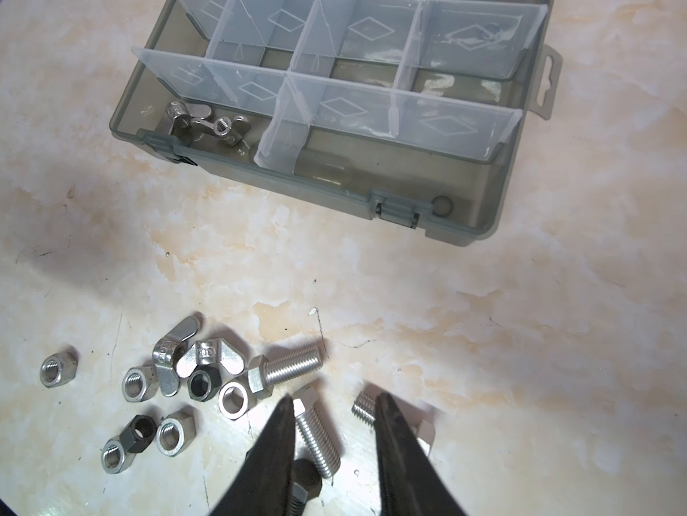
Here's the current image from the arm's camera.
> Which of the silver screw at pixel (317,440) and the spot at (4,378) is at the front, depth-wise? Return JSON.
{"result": "silver screw at pixel (317,440)"}
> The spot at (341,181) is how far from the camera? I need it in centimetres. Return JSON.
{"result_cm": 23.1}
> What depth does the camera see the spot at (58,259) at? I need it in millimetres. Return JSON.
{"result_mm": 277}
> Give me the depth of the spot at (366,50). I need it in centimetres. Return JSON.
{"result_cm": 23.1}
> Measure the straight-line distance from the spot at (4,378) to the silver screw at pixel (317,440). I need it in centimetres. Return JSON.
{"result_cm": 31.1}
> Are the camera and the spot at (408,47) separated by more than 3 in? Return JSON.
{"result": true}
